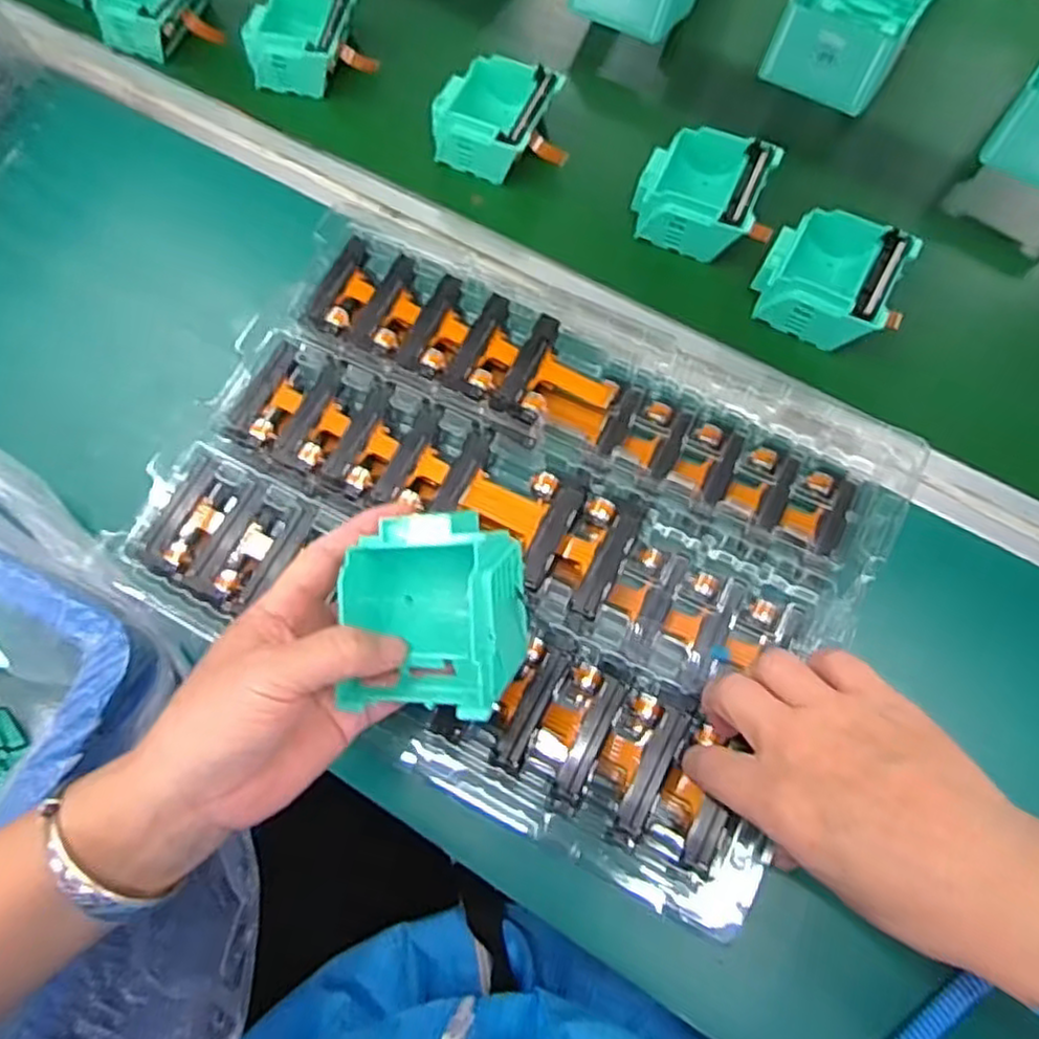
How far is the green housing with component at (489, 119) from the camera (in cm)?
52.1
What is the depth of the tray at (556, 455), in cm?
41.2
